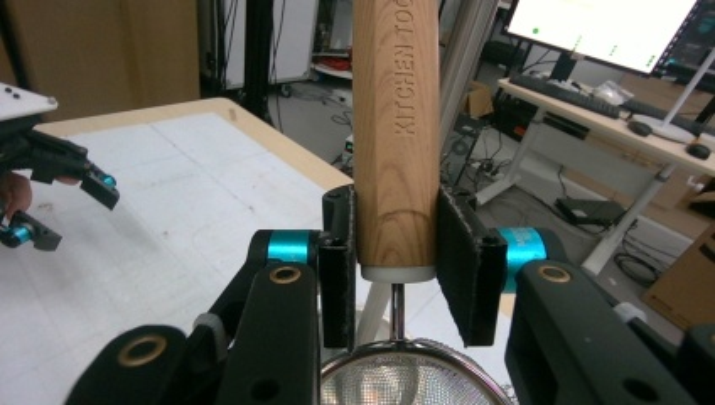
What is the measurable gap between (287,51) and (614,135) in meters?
2.00

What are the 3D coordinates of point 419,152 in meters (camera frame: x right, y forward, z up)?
(0.015, 0.091, 0.012)

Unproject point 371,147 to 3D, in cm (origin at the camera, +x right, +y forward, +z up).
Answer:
(0.4, 9.2, 1.4)

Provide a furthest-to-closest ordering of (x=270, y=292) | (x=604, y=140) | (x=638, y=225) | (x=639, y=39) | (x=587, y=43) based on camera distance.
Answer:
1. (x=638, y=225)
2. (x=604, y=140)
3. (x=587, y=43)
4. (x=639, y=39)
5. (x=270, y=292)

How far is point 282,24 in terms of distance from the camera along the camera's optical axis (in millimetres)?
2300

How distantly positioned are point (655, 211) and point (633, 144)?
1098 mm

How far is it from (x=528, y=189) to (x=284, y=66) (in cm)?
177.8

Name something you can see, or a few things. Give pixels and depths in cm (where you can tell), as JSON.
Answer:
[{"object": "mesh bowl", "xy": [405, 380]}, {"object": "handle", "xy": [397, 127], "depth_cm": 9.1}]

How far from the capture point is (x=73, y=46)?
1480 millimetres

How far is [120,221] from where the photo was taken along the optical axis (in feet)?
1.54

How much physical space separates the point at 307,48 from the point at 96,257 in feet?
8.18

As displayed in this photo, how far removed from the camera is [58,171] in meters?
0.36

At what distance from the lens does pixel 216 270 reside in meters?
0.44

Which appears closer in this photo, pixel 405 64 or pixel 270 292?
pixel 270 292

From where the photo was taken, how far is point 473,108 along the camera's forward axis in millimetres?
2713

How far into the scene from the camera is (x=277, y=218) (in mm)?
534

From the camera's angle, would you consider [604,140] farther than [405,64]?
Yes

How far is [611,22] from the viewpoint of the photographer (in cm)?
139.1
